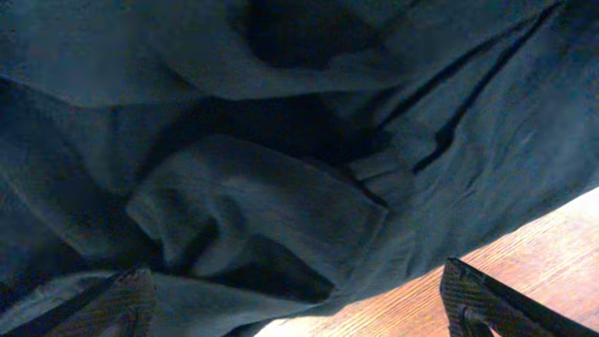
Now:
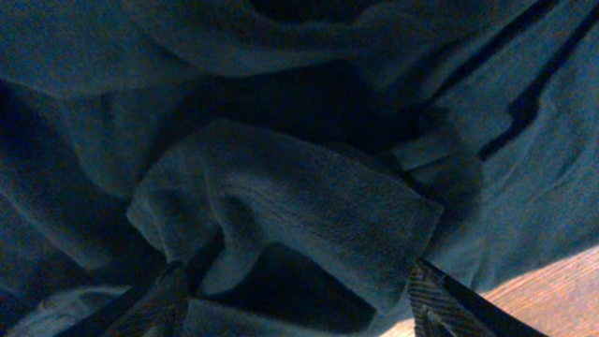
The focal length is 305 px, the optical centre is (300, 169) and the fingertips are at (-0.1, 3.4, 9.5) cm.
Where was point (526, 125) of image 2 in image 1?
[446, 149]
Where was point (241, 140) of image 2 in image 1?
[235, 149]
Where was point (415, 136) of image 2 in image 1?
[367, 153]
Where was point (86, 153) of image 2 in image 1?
[93, 154]
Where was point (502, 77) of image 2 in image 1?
[430, 112]
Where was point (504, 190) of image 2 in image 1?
[431, 197]
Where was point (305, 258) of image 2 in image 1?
[280, 246]
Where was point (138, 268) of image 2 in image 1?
[135, 254]
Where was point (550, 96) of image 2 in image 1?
[462, 129]
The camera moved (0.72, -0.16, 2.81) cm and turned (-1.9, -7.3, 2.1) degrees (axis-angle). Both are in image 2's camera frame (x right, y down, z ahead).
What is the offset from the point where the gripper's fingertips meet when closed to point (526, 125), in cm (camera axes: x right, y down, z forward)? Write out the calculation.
Match in image 1: (446, 149)
Lens distortion: small
With the camera's turn undone = (446, 149) rotated by (1.9, 7.3, -2.1) degrees = (497, 130)
Shift in x = 497 - 526 = -29 px
Pixels from centre = 497 - 300 = 197 px
Depth = (focal length * move right - pixels from centre * move ahead) / shift = (305 * 0.72 - 197 * 2.81) / (-29) = (219.6 - 553.57) / (-29) = -333.97 / (-29) = 11.5 cm
Right of the camera = (x - centre x) * depth / focal length = (526 - 300) * 11.5 / 305 = 8.5 cm
Down from the camera = (y - centre y) * depth / focal length = (125 - 169) * 11.5 / 305 = -1.7 cm
From the fingertips = (right, down, depth) - fingertips = (8.5, -1.7, 11.5) - (-0.1, 3.4, 9.5) = (8.6, -5.1, 2.0) cm
If I closed now, would that point be between the fingertips? no
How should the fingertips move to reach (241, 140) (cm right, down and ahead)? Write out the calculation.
Match in image 1: (235, 149)
Lens distortion: small
With the camera's turn undone = (235, 149) rotated by (1.9, 7.3, -2.1) degrees = (274, 141)
Shift in x = 274 - 241 = 33 px
Pixels from centre = 274 - 300 = -26 px
Depth = (focal length * move right - pixels from centre * move ahead) / shift = (305 * 0.72 - (-26) * 2.81) / 33 = (219.6 - (-73.06)) / 33 = 292.66 / 33 = 8.9 cm
Right of the camera = (x - centre x) * depth / focal length = (241 - 300) * 8.9 / 305 = -1.7 cm
Down from the camera = (y - centre y) * depth / focal length = (140 - 169) * 8.9 / 305 = -0.8 cm
From the fingertips = (right, down, depth) - fingertips = (-1.7, -0.8, 8.9) - (-0.1, 3.4, 9.5) = (-1.6, -4.2, -0.6) cm
If I closed now, would that point be between the fingertips? no
